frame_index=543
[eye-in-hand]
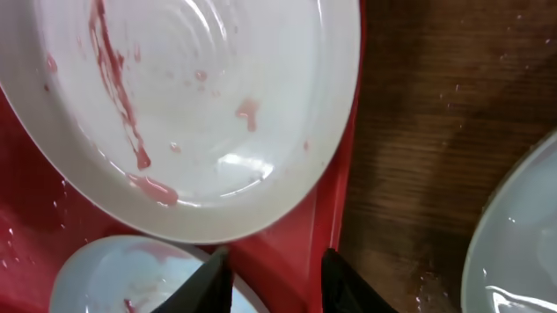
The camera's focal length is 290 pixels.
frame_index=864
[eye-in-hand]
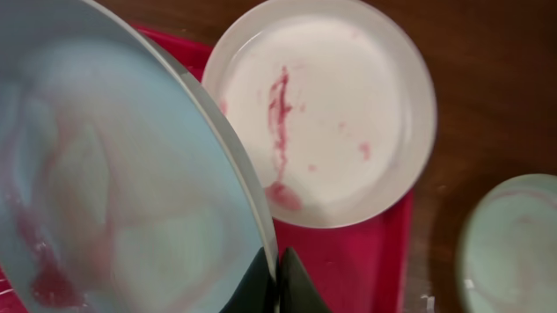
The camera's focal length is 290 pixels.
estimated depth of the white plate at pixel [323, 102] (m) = 0.238
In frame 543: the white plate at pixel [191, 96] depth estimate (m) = 0.135
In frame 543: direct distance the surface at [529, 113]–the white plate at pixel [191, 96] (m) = 0.139
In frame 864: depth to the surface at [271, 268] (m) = 0.079
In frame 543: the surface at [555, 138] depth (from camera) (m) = 0.100
